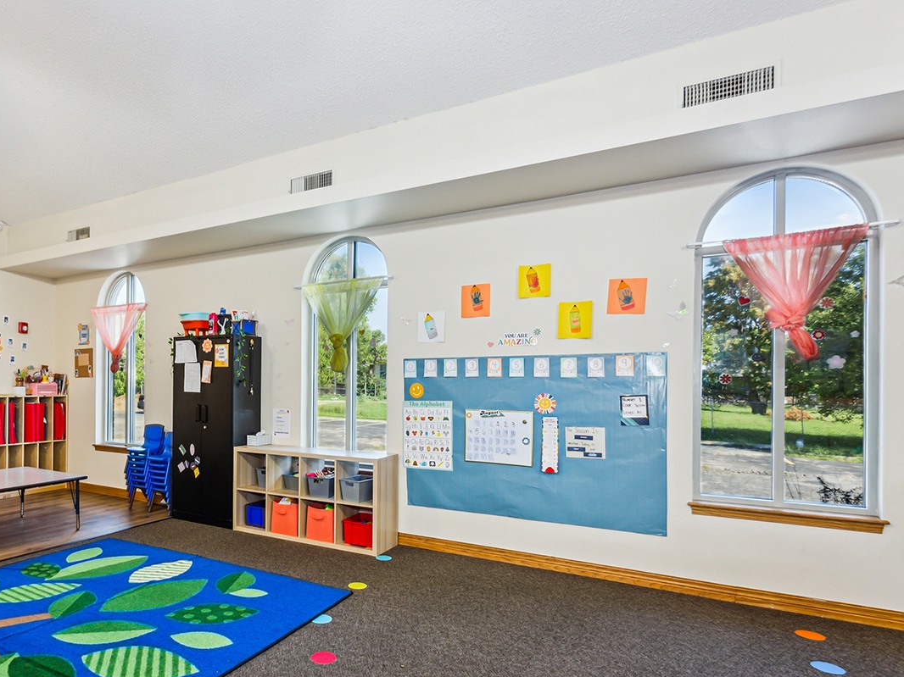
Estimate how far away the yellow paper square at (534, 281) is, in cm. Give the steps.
Edges: (534, 265), (534, 297)
True span ~ 23.6 cm
Span in the image = 297 - 265 = 32 px
Focal length ~ 570 px
Depth = focal length * true span / span in the image = 570 * 23.6 / 32 = 420.4 cm
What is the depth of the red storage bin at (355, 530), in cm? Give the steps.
Edges: (360, 512), (360, 547)
True span ~ 26.5 cm
Span in the image = 547 - 512 = 35 px
Depth = focal length * true span / span in the image = 570 * 26.5 / 35 = 431.6 cm
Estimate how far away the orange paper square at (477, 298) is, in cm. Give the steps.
Edges: (474, 284), (474, 317)
True span ~ 25.6 cm
Span in the image = 317 - 284 = 33 px
Depth = focal length * true span / span in the image = 570 * 25.6 / 33 = 442.2 cm
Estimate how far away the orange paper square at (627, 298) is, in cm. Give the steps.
Edges: (608, 295), (646, 295)
True span ~ 25.5 cm
Span in the image = 646 - 608 = 38 px
Depth = focal length * true span / span in the image = 570 * 25.5 / 38 = 382.5 cm
